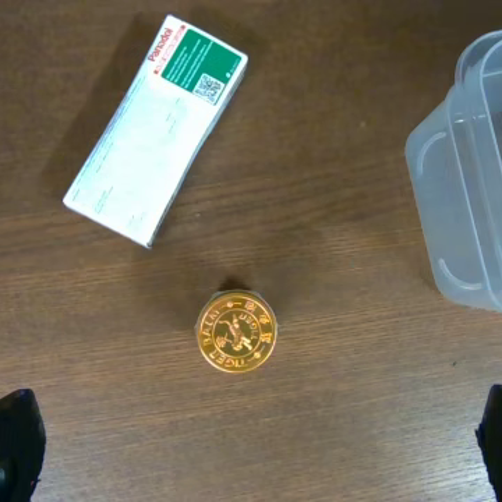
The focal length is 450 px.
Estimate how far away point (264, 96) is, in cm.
28.0
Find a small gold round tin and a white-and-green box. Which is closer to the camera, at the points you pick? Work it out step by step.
Small gold round tin: at (236, 332), depth ~ 21.7 cm
White-and-green box: at (156, 128), depth ~ 24.4 cm
Compare the depths: 21.7 < 24.4
Closer to the camera: small gold round tin
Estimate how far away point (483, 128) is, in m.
0.174
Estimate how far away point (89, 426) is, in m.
0.259
